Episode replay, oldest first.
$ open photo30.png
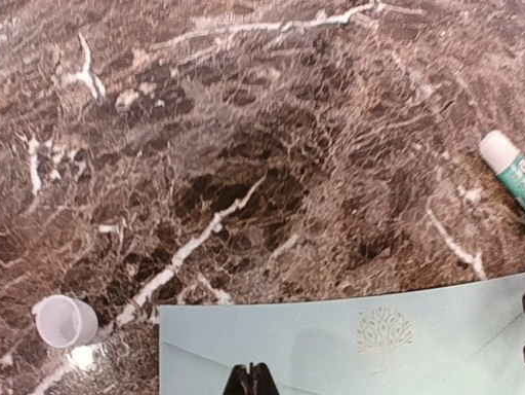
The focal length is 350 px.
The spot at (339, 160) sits 20 cm from the camera.
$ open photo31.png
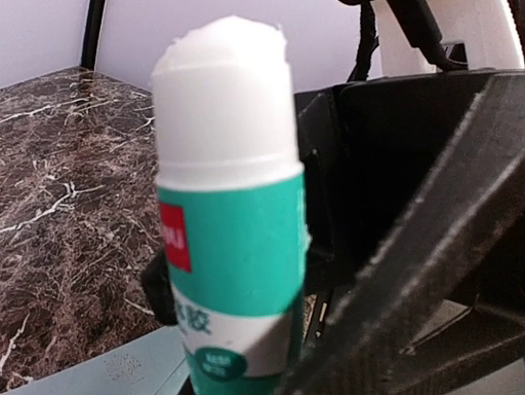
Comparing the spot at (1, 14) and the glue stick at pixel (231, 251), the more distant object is the spot at (1, 14).
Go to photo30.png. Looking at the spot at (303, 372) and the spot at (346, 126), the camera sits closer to the spot at (303, 372).
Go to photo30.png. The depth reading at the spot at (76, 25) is 22 cm.
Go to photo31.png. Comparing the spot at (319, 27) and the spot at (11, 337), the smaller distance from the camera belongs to the spot at (11, 337).
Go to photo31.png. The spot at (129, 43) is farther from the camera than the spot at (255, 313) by 75 cm.
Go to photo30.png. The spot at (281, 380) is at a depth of 15 cm.
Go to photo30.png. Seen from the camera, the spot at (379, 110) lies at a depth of 21 cm.
